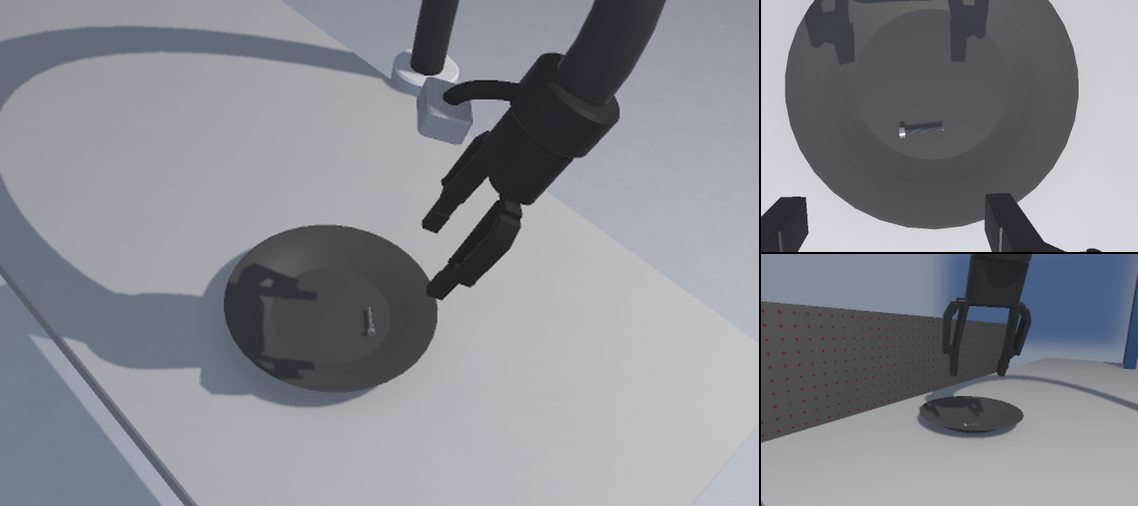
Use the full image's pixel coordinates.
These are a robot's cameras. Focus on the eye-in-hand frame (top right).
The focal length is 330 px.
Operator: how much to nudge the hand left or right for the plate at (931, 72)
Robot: right by 1.8 centimetres
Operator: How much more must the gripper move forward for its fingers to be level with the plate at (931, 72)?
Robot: 13.4 centimetres
